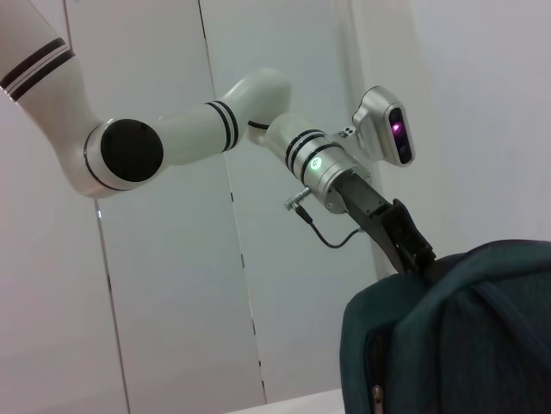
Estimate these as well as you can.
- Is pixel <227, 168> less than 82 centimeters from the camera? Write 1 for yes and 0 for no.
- 0
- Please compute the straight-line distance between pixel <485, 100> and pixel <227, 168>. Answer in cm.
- ~84 centimeters.
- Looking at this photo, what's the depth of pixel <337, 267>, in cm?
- ~151 centimeters.
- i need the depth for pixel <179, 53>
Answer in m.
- ~1.53 meters.
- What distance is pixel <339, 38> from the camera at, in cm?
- ~148 centimeters.
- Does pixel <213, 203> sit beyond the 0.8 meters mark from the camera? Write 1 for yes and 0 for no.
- 1
